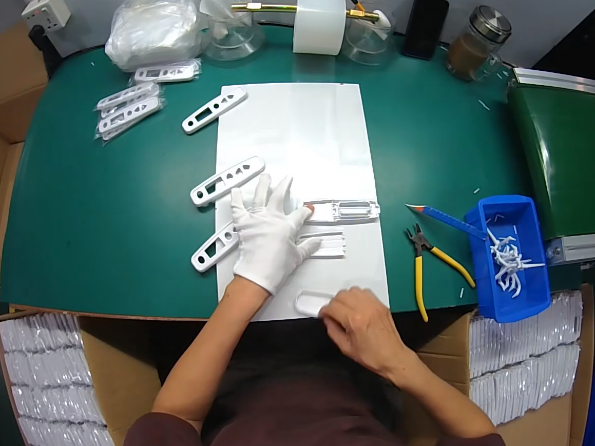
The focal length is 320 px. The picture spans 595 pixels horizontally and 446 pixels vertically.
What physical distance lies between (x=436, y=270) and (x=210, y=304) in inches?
13.86

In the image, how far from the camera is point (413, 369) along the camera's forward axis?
1.115ft

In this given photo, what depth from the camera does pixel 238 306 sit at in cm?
36.5

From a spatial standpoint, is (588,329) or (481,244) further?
(588,329)

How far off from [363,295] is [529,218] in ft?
1.157

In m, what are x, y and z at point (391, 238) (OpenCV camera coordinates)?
(0.145, 0.024, 0.473)

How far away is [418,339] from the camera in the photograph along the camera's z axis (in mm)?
550

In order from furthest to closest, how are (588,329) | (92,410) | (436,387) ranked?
(588,329) > (92,410) > (436,387)

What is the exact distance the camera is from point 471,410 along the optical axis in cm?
32.1

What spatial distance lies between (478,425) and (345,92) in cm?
58.1

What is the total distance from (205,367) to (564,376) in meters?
0.765

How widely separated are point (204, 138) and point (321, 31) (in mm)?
262

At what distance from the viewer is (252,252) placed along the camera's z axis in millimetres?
391

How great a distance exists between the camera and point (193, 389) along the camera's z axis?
13.05 inches

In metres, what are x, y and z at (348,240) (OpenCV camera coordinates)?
(0.076, 0.026, 0.462)

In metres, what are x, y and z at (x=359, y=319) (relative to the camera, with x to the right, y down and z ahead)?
(0.071, 0.113, 0.352)

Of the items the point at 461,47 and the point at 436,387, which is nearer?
the point at 436,387

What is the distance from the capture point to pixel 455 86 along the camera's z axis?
22.54 inches

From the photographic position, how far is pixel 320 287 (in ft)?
1.439

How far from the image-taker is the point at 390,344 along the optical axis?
350 mm

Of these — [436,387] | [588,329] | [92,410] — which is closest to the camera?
[436,387]

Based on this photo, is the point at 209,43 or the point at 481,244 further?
the point at 209,43

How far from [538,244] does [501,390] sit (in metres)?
0.300
